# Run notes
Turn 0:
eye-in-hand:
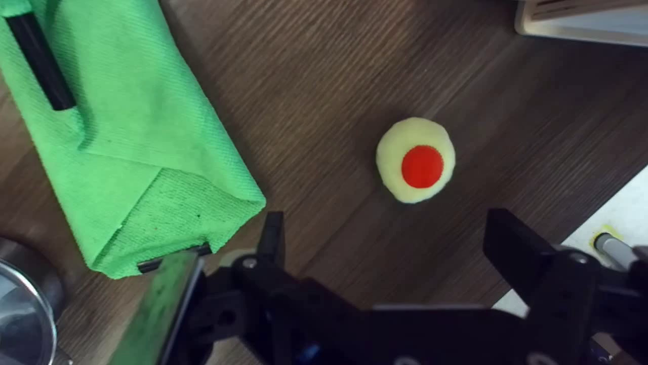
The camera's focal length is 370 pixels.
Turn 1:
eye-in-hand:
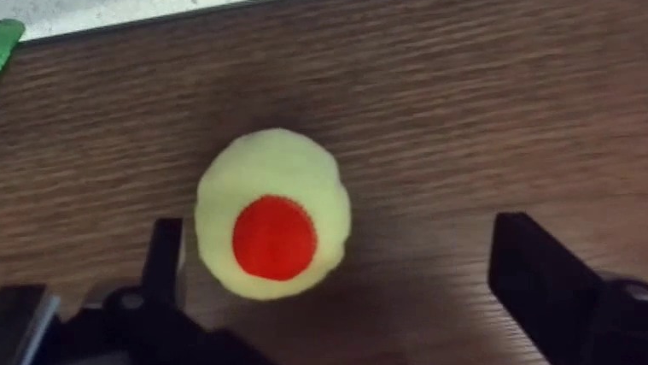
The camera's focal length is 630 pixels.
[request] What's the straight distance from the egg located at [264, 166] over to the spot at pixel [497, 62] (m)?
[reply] 0.093m
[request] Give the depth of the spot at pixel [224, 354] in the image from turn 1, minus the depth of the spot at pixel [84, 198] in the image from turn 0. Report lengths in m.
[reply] -0.135m
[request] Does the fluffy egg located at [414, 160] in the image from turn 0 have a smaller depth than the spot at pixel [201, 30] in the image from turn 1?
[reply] no
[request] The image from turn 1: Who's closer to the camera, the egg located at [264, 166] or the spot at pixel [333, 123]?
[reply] the egg located at [264, 166]
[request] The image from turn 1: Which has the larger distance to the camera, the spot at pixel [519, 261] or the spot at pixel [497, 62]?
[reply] the spot at pixel [497, 62]
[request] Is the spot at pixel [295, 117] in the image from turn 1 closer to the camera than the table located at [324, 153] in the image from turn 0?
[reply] yes
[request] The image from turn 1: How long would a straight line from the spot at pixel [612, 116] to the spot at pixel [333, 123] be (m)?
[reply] 0.095m
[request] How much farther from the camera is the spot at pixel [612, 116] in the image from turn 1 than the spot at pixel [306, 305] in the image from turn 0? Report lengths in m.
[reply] 0.139m
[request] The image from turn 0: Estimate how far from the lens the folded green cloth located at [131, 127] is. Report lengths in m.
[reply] 0.217m
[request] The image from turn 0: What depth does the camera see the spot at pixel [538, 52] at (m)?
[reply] 0.254m
